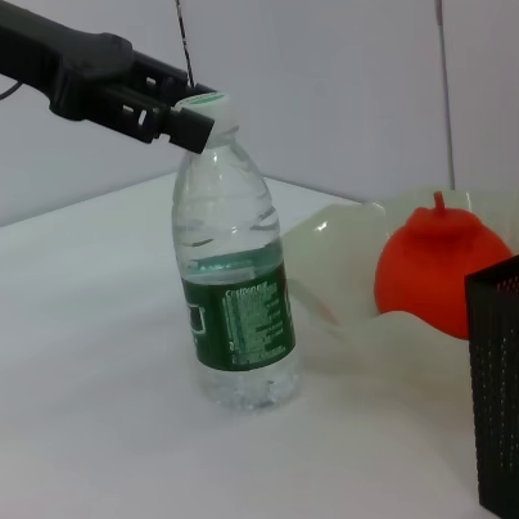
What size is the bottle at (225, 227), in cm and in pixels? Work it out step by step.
Actual size ≈ 18.0 cm
Edges: (206, 94), (251, 408)
Apparent size = √((251 − 206)² + (408 − 94)²) = 317 px
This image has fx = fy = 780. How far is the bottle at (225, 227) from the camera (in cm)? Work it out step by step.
Distance = focal length × actual size ÷ apparent size = 780 × 18.0 ÷ 317 = 44.3 cm
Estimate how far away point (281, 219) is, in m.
0.746
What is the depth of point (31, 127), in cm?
90.0
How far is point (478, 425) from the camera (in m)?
0.329
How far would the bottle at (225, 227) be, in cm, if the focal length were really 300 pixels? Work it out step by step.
Distance = focal length × actual size ÷ apparent size = 300 × 18.0 ÷ 317 = 17.0 cm
